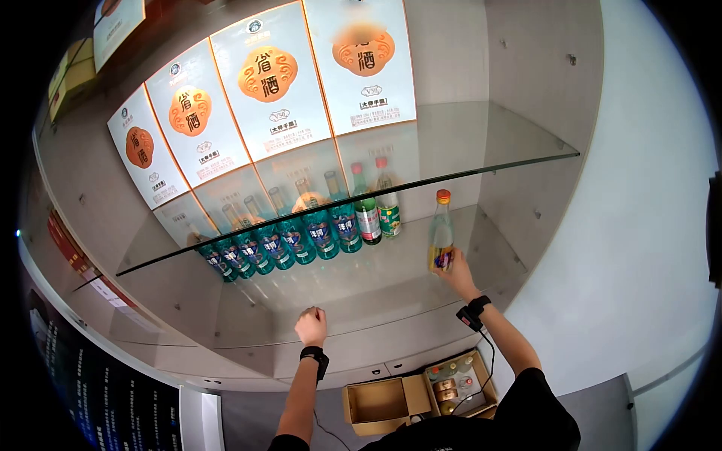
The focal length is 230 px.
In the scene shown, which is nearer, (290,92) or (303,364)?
(290,92)

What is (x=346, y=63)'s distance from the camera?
12.75 inches

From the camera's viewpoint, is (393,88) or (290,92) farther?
(393,88)

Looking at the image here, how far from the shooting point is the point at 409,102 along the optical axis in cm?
39.8

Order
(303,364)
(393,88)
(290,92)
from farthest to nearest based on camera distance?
(303,364) → (393,88) → (290,92)

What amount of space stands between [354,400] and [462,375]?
27.13 inches

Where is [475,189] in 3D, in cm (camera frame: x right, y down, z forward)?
(39.8, -15.6, 82.5)

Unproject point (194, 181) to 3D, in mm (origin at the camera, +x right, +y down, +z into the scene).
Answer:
(-398, -108, 397)

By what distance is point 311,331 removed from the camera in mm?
517

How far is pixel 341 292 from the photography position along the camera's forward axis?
2.982 ft

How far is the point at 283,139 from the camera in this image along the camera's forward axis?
0.396 metres

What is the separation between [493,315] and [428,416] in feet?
3.605

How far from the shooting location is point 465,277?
0.511 metres

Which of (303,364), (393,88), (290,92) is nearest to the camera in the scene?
(290,92)

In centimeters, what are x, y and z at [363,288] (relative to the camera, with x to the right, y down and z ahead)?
(-3.8, 23.6, 91.3)

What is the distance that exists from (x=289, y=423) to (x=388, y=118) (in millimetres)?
586

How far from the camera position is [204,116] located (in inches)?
12.30

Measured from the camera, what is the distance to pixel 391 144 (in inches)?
17.98

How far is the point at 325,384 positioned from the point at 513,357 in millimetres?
1204

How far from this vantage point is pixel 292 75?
1.046 ft

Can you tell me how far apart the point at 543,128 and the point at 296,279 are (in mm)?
887

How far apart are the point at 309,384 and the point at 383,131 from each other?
530 mm
